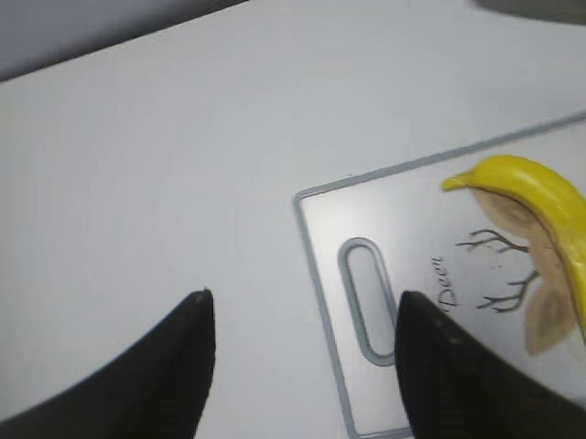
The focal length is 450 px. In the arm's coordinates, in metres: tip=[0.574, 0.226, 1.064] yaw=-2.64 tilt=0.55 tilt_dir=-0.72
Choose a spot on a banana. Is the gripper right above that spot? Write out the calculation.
Banana: pixel (515, 177)
Spot straight below the gripper: (365, 290)
Gap right in the picture ≈ 0.124 m
Gap up in the picture ≈ 0.094 m
Picture right, in the arm's axes = (cos(yaw), sin(yaw)) = (cos(-2.64), sin(-2.64)) = (-0.877, -0.481)
Picture up, in the arm's axes = (-sin(yaw), cos(yaw)) = (0.481, -0.877)
Move = gap right × picture right + gap up × picture up = 0.124 × (-0.877, -0.481) + 0.094 × (0.481, -0.877) = (-0.064, -0.142) m
New position = tip + move = (0.574, 0.226) + (-0.064, -0.142) = (0.510, 0.084) m
Length of the move = √((-0.064)² + (-0.142)²) = 0.156 m
Lined up (within 0.02 m)? 0.156 ≥ 0.02, so no
